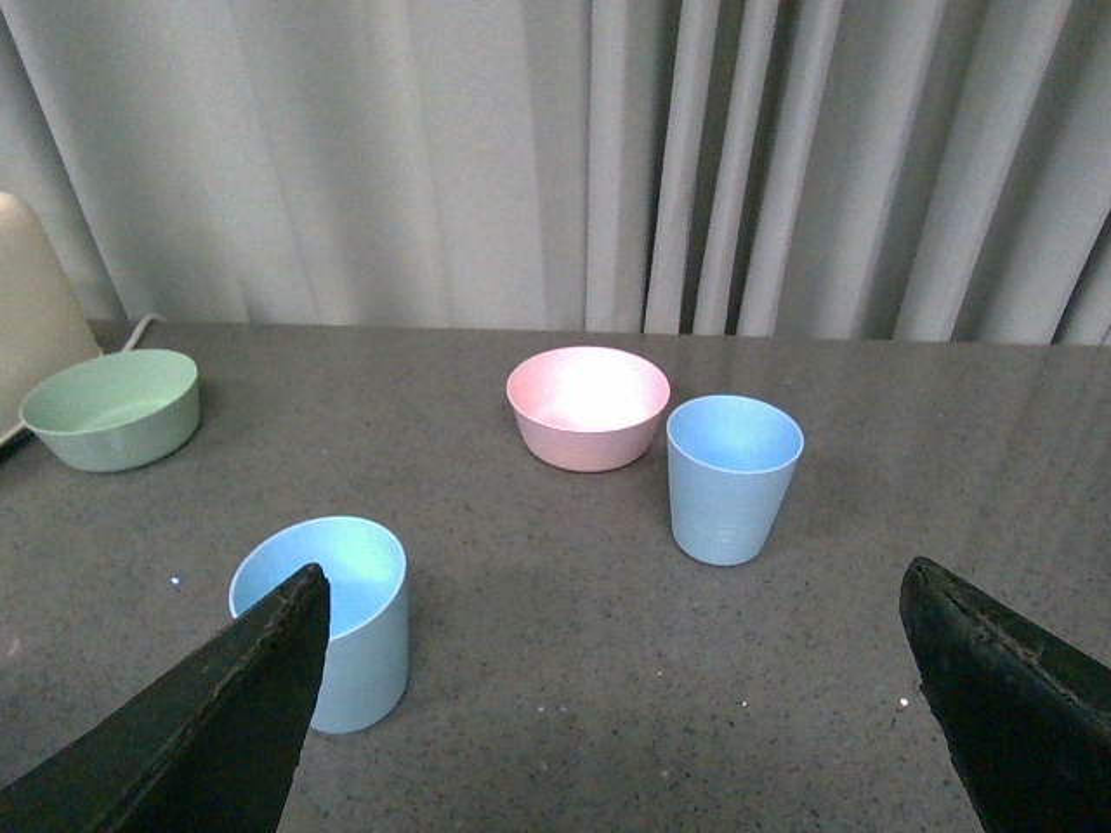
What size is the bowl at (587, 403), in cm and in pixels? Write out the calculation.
Real size ≈ 11.1 cm
Opposite edges: (514, 408), (663, 408)
Apparent size = 663 - 514 = 149 px
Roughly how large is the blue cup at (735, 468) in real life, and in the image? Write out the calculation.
Real size ≈ 10.3 cm
Opposite edges: (735, 396), (735, 564)
Apparent size = 564 - 396 = 168 px
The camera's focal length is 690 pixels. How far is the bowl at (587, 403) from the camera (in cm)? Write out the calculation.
Depth = focal length * real size / apparent size = 690 * 11.1 / 149 = 51.4 cm
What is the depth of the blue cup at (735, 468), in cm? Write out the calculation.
Depth = focal length * real size / apparent size = 690 * 10.3 / 168 = 42.3 cm
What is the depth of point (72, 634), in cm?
38.0
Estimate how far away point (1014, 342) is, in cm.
66.7
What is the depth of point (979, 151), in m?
0.57
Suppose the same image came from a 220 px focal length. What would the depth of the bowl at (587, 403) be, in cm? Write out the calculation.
Depth = focal length * real size / apparent size = 220 * 11.1 / 149 = 16.4 cm
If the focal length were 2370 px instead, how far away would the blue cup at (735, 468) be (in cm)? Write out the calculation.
Depth = focal length * real size / apparent size = 2370 * 10.3 / 168 = 145.3 cm
